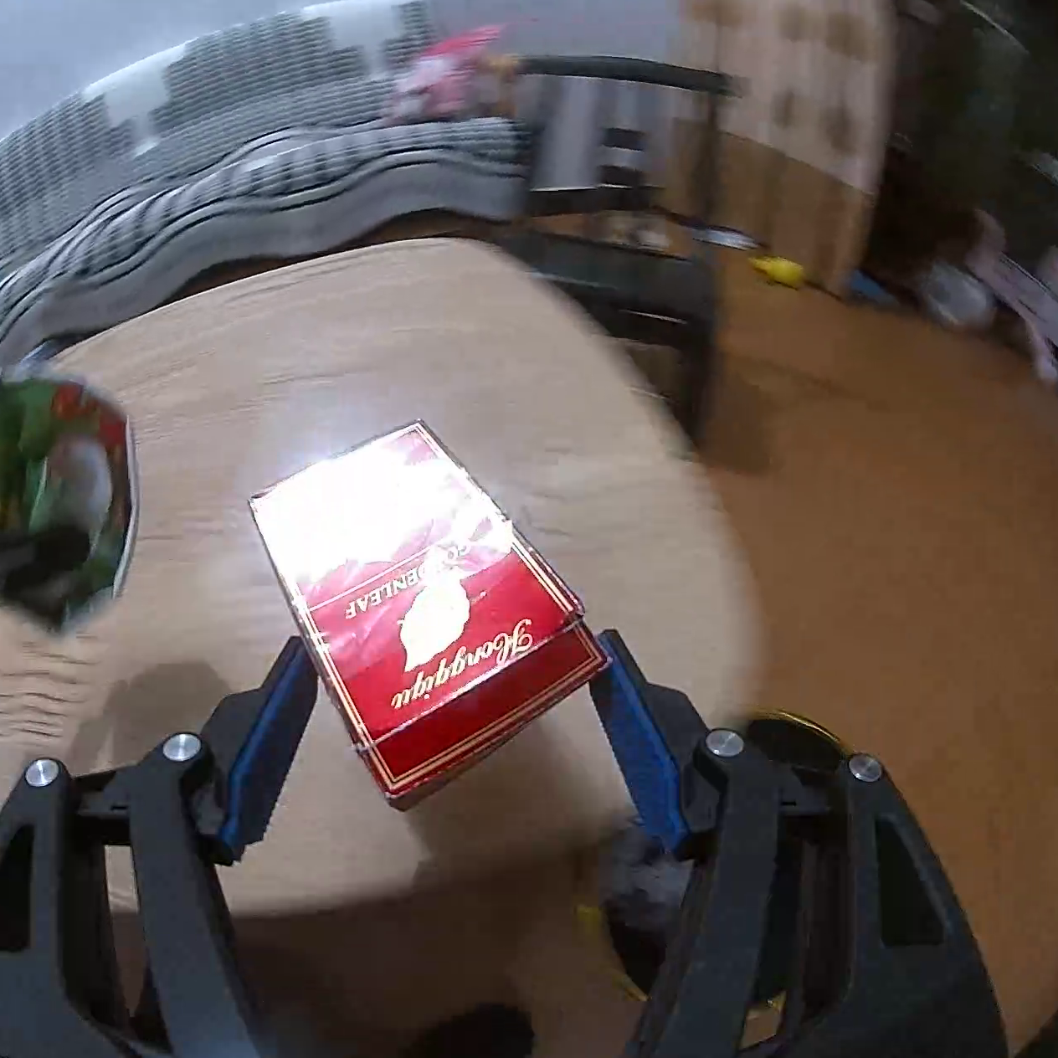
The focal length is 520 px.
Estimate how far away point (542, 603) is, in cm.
9.7
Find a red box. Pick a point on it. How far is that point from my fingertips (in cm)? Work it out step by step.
Where the fingertips would meet: at (457, 660), depth ≈ 12.9 cm
Red box: at (439, 629), depth ≈ 9.6 cm
Forward = object depth - fingertip depth = 9.6 - 12.9 = -3.3 cm
Right of the fingertips ≈ -0.4 cm
Down from the fingertips ≈ -1.6 cm
Distance = √(forward² + right² + down²) = √((-3.3)² + (-0.4)² + (-1.6)²) = 3.7 cm
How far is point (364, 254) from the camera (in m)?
0.445
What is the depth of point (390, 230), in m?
0.896
